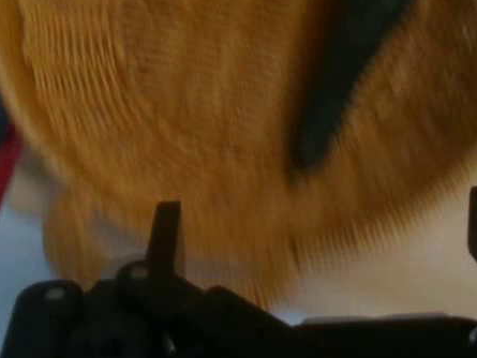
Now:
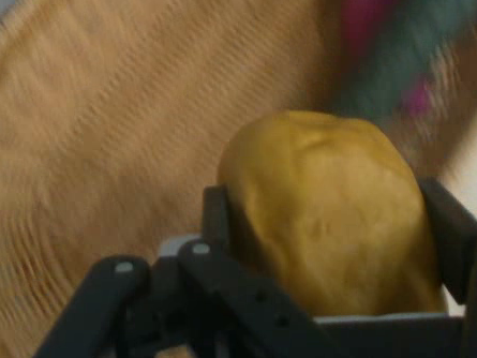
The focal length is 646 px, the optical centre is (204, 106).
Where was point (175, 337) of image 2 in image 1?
moved
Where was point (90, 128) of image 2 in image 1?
out of view
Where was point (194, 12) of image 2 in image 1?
out of view
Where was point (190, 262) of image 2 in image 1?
on the gripper
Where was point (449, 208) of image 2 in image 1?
on the gripper
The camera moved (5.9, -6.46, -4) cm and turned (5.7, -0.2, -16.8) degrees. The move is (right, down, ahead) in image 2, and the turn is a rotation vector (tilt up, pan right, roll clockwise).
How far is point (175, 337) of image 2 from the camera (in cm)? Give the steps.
In image 1: it moved, so can't triangulate
Depth by eye ~ 13.3 cm
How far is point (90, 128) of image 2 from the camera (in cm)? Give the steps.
In image 1: out of view, so can't triangulate
Depth by eye ~ 41.5 cm
